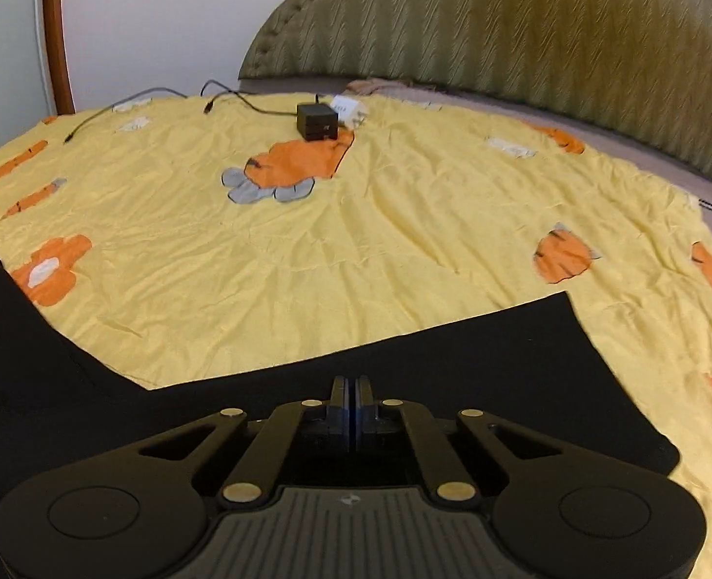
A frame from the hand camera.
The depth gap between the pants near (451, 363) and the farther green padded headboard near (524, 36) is 52.7 centimeters.
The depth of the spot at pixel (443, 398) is 15.6 centimeters.
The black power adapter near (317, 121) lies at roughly 41.2 centimeters from the camera.
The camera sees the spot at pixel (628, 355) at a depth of 18.5 centimeters.
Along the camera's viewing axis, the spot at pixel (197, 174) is 33.0 centimeters out.
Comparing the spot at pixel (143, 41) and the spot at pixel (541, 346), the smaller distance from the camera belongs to the spot at pixel (541, 346).
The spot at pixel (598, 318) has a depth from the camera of 20.9 centimeters.
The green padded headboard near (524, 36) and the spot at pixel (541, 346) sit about 92.6 centimeters from each other.
